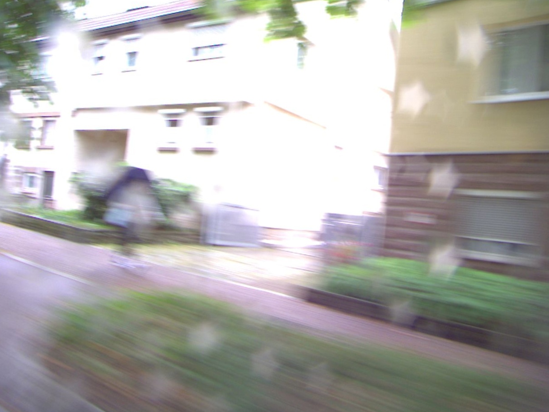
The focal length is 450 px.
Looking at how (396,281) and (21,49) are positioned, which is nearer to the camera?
(396,281)

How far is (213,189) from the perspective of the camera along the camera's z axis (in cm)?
1368

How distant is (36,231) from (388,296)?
29.6 ft

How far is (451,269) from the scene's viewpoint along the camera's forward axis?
672cm

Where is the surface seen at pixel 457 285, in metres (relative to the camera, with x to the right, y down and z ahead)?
(2.55, 1.06, 5.97)

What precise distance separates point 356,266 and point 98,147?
1381cm

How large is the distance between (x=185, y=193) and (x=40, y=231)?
11.3 ft

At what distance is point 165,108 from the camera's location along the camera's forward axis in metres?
15.2

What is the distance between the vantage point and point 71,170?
17731 mm

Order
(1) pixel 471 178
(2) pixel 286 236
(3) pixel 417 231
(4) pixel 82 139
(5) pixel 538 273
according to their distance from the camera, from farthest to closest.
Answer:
(4) pixel 82 139 → (2) pixel 286 236 → (3) pixel 417 231 → (1) pixel 471 178 → (5) pixel 538 273

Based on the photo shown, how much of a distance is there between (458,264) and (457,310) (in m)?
2.34

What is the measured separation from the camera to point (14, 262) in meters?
7.44

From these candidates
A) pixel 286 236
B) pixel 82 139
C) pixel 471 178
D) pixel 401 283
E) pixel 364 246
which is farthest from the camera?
pixel 82 139

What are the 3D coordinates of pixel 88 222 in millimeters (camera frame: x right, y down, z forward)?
(-4524, 403, 11401)

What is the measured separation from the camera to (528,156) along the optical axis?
7.00m

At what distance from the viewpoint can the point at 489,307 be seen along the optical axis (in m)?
5.40

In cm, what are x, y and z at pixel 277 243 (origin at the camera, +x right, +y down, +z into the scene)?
(11, 116, 1434)

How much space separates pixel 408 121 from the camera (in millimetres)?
8564

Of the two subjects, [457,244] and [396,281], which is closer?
[396,281]

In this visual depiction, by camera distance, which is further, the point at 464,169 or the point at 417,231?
the point at 417,231

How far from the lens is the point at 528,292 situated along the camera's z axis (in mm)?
5971

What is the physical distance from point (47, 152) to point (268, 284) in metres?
14.1

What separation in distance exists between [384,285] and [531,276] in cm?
263
